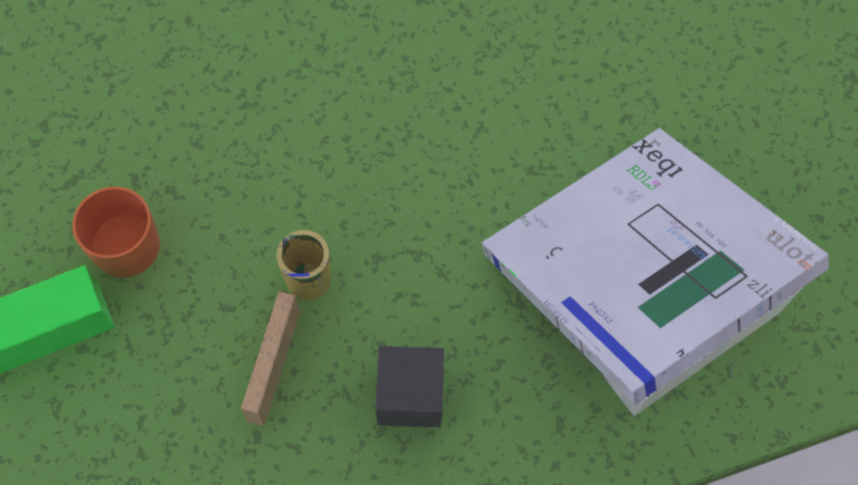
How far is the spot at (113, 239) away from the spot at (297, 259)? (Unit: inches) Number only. 5
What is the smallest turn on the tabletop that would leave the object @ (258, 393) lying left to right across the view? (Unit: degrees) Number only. 76
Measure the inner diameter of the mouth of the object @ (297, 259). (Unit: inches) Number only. 1
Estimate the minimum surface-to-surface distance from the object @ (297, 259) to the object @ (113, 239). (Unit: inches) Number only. 3
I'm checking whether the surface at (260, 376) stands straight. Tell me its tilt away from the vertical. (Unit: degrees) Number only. 90
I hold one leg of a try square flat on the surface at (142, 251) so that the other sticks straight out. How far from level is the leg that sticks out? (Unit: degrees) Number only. 1
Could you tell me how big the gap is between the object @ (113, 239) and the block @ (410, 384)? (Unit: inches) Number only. 6
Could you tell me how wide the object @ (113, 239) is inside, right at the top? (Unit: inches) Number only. 2
